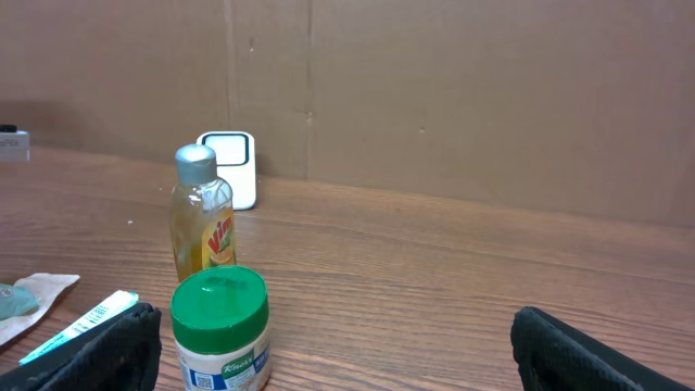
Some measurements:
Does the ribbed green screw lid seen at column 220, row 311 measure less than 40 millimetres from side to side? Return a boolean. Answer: False
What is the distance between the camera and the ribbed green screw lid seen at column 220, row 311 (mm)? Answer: 235 millimetres
